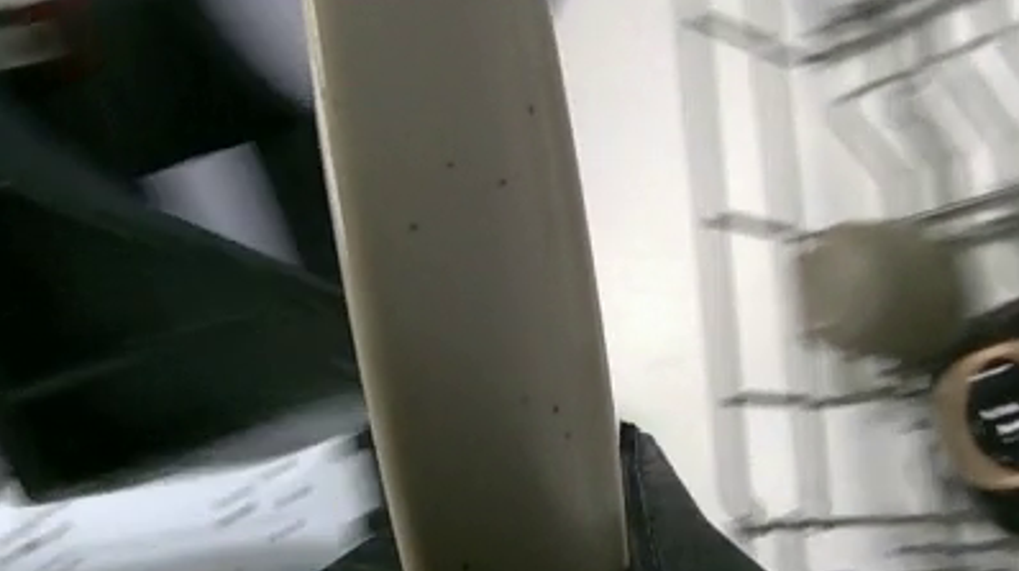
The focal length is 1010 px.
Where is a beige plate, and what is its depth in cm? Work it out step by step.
Position in the image: (426, 14)
Edges: (347, 275), (587, 235)
Span in the image = sqrt((587 - 347)^2 + (275 - 235)^2) = 243 px
True span: about 1.9 cm
Depth = focal length * true span / span in the image = 1010 * 1.9 / 243 = 7.9 cm
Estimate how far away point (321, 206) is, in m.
0.297
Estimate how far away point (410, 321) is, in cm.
7.3
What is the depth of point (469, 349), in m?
0.074
